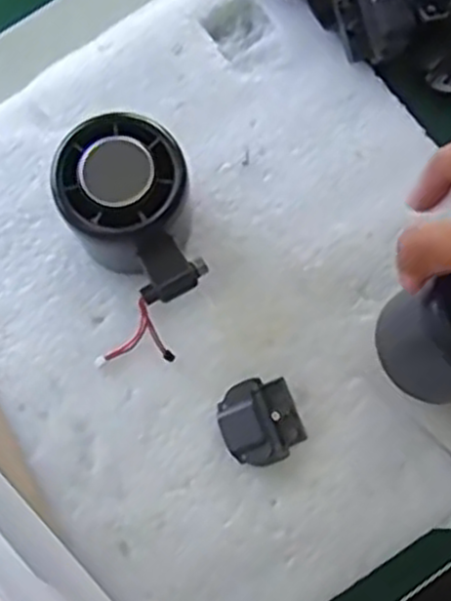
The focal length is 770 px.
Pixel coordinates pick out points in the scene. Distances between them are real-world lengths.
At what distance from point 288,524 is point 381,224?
14.7 centimetres

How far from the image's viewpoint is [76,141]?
1.057ft

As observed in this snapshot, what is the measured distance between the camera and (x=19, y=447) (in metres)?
0.341

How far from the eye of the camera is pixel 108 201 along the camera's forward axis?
1.029 ft

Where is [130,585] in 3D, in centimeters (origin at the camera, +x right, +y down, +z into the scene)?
(-4.1, 12.4, 32.4)

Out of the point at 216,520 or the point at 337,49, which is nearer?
the point at 216,520

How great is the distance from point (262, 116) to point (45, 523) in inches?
8.52

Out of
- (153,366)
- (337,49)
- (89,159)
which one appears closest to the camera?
(89,159)

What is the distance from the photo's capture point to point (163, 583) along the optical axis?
324 mm

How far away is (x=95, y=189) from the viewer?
315 mm

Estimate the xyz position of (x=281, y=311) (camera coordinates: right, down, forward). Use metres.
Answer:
(0.026, 0.006, 0.355)

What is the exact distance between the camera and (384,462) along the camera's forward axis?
33.9 centimetres

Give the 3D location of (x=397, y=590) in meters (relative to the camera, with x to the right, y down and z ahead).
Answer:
(0.079, 0.132, 0.339)

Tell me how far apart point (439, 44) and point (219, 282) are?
166mm

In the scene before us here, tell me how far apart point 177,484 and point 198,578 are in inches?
1.64

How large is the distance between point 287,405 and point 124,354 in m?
0.078

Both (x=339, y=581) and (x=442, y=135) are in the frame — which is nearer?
(x=339, y=581)

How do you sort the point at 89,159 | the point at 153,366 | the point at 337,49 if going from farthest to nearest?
1. the point at 337,49
2. the point at 153,366
3. the point at 89,159

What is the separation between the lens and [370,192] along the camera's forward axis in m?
0.372

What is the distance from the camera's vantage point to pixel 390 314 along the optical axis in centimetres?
33.8

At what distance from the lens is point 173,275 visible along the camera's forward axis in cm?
33.2

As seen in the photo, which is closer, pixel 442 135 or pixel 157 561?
pixel 157 561

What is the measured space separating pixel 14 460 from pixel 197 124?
0.594 ft
